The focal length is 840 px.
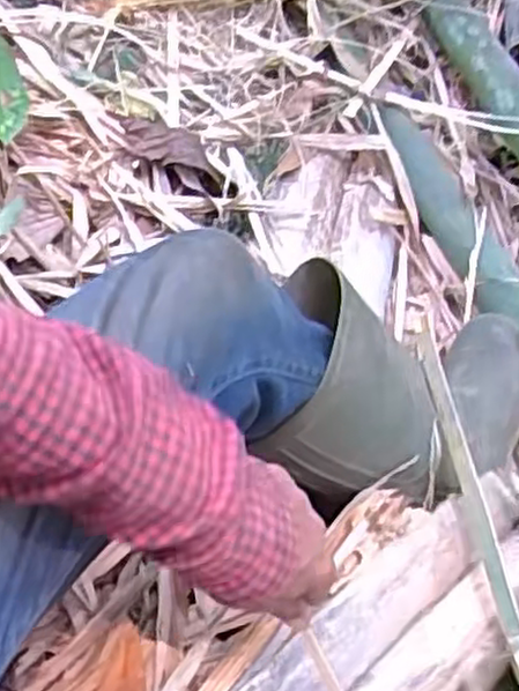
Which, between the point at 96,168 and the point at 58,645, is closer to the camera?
the point at 58,645

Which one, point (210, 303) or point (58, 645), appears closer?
point (210, 303)

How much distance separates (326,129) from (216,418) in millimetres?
685

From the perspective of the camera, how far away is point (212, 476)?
1.280 ft

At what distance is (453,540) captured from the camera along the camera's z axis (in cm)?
66.1

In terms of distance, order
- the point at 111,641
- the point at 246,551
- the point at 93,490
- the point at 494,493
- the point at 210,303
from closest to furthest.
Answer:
1. the point at 93,490
2. the point at 246,551
3. the point at 210,303
4. the point at 111,641
5. the point at 494,493

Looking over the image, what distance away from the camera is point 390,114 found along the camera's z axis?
101.7 cm

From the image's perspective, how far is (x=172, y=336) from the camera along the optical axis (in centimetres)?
46.5

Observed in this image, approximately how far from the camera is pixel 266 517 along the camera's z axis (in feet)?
1.362

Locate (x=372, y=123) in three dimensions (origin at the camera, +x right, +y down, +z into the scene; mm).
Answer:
(132, -262, 997)

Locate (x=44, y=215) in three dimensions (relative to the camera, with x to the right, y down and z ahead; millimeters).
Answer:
(-222, -134, 847)

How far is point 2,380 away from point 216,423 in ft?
0.383

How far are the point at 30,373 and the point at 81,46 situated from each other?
31.85 inches

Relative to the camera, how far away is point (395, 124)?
101.6cm

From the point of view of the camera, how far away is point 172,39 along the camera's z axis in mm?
1064

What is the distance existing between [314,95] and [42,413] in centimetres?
79.0

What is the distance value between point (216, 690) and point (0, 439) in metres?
0.283

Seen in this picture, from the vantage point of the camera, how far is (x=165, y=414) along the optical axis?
0.376 m

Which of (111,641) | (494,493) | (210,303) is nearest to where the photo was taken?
(210,303)

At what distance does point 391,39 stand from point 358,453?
0.705m

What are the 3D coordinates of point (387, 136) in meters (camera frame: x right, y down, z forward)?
(0.150, -0.246, 1.002)

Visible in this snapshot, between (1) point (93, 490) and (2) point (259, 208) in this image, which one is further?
(2) point (259, 208)

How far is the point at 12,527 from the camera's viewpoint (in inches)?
16.15
